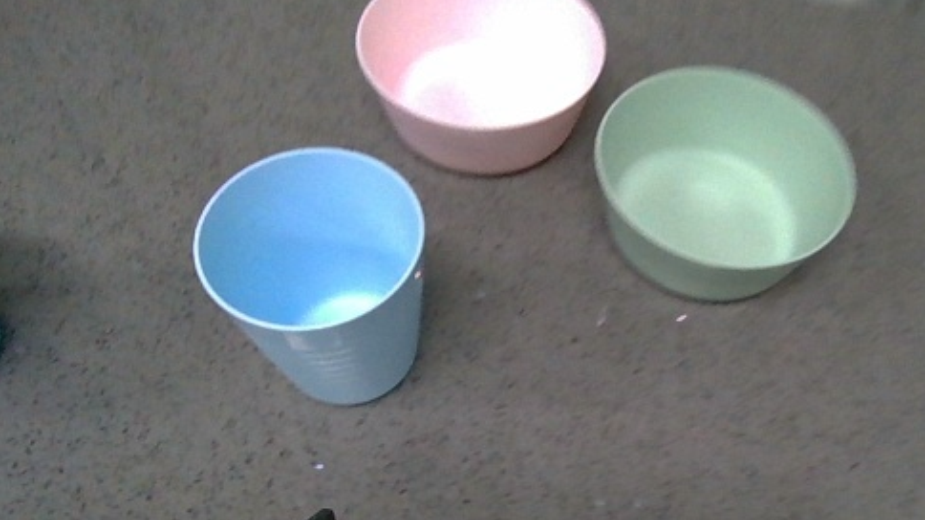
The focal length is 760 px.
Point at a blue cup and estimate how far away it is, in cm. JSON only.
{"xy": [312, 238], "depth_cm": 30.3}
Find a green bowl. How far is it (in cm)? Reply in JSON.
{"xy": [727, 178], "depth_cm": 39.8}
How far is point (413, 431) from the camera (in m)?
0.317
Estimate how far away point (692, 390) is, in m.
0.339
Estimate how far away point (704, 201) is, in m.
0.391
